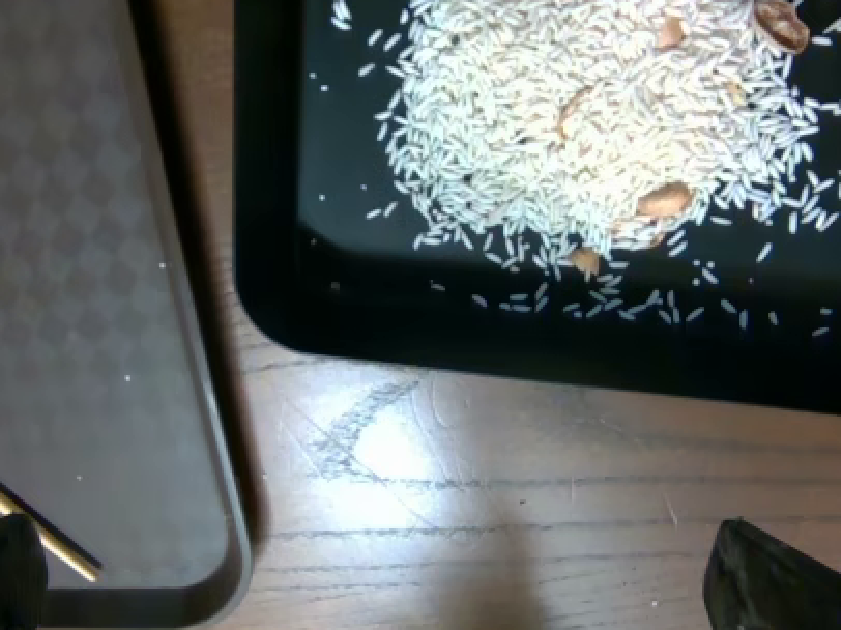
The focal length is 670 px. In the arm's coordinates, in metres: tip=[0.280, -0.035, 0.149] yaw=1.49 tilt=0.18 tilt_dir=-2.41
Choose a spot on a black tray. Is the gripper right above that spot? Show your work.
Black tray: pixel (334, 278)
Spot straight below the gripper: (426, 295)
Error right in the image ≈ -0.035 m
Error up in the image ≈ 0.005 m
Image right, in the arm's axes = (cos(yaw), sin(yaw)) = (cos(1.49), sin(1.49)) = (0.081, 0.997)
Image up, in the arm's axes = (-sin(yaw), cos(yaw)) = (-0.997, 0.081)
Move = error right · image right + error up · image up = -0.035 · (0.081, 0.997) + 0.005 · (-0.997, 0.081) = (-0.008, -0.034) m
Target = tip + move = (0.280, -0.035) + (-0.008, -0.034) = (0.272, -0.069) m
Distance to move = √((-0.008)² + (-0.034)²) = 0.035 m
Lined up (within 0.02 m)? 0.035 ≥ 0.02, so no
